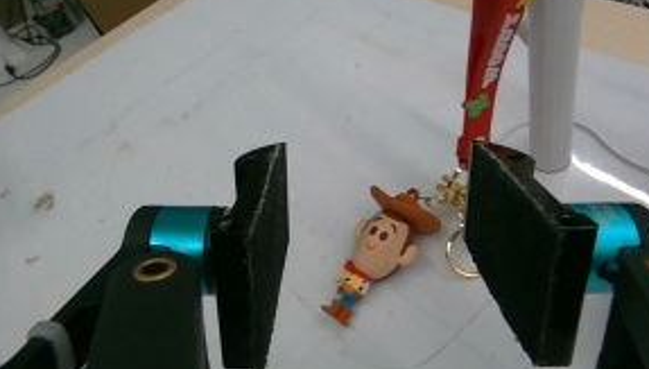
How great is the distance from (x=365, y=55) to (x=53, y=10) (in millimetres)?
1969

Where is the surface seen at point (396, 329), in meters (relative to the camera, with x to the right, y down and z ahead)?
(0.034, 0.068, 0.233)

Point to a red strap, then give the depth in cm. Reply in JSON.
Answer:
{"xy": [498, 30], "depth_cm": 17.6}

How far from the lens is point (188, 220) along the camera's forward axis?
0.08m

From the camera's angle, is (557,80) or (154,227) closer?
(154,227)

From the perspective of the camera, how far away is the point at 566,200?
0.24m

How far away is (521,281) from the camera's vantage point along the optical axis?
83 millimetres

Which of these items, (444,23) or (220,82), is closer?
(444,23)

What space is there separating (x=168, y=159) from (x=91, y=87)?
0.18m

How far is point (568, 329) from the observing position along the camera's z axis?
0.248 ft

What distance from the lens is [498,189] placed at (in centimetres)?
9.0

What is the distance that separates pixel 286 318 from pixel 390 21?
25.6 cm

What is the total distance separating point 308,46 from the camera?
40.7 cm

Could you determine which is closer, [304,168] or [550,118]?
[550,118]

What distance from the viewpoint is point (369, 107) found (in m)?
0.34

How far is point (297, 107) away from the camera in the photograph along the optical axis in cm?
36.0

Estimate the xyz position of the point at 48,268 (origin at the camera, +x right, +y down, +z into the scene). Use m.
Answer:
(-0.184, 0.056, 0.330)

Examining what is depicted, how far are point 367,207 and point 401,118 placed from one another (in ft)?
0.23
